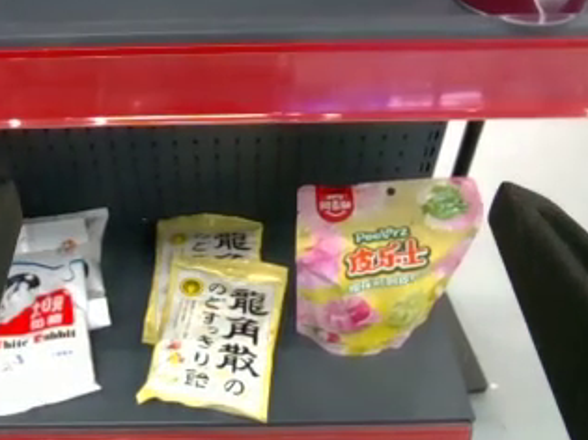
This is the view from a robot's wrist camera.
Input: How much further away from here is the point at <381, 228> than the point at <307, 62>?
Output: ~10.9 inches.
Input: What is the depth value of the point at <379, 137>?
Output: ~30.0 inches.
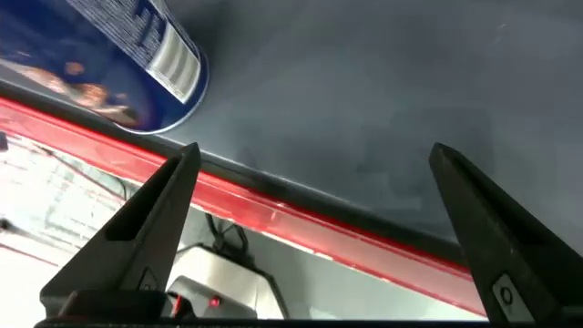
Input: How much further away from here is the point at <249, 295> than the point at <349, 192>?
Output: ~25.7 inches.
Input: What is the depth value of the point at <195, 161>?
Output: ~4.9 inches.
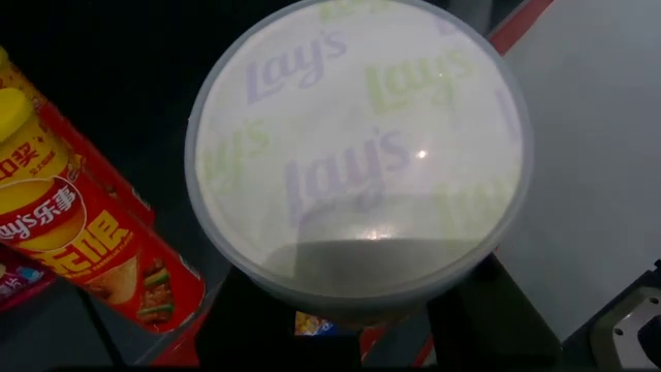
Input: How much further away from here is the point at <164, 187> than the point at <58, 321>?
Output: ~3.8 inches.
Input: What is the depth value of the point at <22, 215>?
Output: ~6.9 inches.
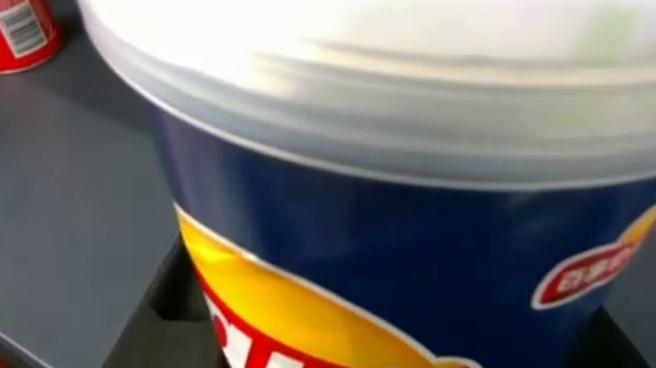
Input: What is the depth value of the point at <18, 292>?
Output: ~9.9 inches.
